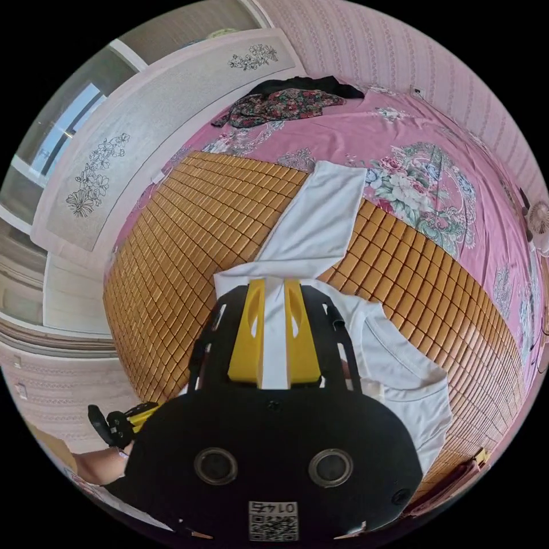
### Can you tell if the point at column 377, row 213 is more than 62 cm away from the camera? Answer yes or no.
No.

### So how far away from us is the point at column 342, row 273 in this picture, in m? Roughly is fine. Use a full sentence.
From where the picture was taken, the point at column 342, row 273 is about 0.26 m away.

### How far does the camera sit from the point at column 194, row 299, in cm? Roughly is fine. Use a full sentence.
In this image, the depth of the point at column 194, row 299 is roughly 33 cm.

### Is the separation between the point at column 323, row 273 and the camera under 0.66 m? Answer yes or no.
Yes.

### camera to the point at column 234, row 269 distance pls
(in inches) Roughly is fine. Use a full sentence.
The depth of the point at column 234, row 269 is 12 in.

